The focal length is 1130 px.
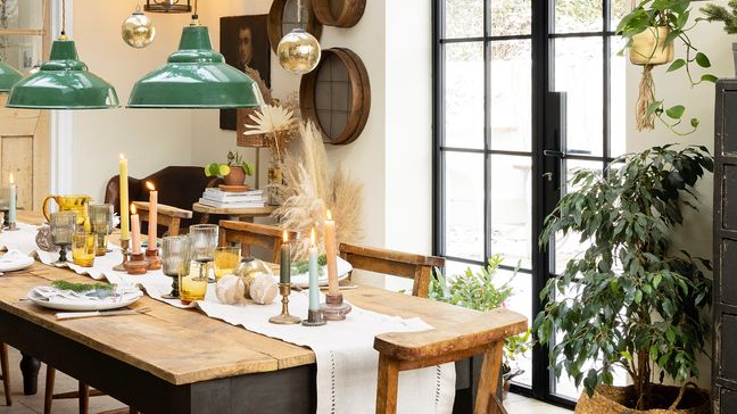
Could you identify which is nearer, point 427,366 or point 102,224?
point 427,366

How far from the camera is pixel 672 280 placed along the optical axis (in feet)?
12.7

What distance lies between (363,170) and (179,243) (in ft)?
8.12

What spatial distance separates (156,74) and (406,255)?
3.29ft

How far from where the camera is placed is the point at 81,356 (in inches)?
114

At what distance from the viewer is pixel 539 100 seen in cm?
515

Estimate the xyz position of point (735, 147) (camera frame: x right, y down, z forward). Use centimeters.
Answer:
(115, -19, 358)

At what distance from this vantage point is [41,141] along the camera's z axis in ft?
22.0

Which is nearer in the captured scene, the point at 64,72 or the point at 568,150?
the point at 64,72

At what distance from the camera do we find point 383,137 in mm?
5609

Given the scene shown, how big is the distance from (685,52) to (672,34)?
431mm

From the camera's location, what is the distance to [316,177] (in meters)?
5.75

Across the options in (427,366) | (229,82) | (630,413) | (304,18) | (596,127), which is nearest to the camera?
(427,366)

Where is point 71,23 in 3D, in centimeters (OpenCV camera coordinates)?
(-178, -110, 668)

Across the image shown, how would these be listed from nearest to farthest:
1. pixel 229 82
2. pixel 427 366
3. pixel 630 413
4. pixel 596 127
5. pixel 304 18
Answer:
pixel 427 366 < pixel 229 82 < pixel 630 413 < pixel 596 127 < pixel 304 18

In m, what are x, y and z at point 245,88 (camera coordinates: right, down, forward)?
(-0.34, -0.32, 3.06)

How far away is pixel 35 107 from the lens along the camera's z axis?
3344 millimetres

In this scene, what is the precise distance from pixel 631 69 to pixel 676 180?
2.08ft

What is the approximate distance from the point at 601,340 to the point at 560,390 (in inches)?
53.0

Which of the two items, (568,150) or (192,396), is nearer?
(192,396)

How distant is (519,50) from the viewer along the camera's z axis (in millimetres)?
5281

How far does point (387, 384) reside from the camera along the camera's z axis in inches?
95.9

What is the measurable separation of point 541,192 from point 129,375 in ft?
9.36
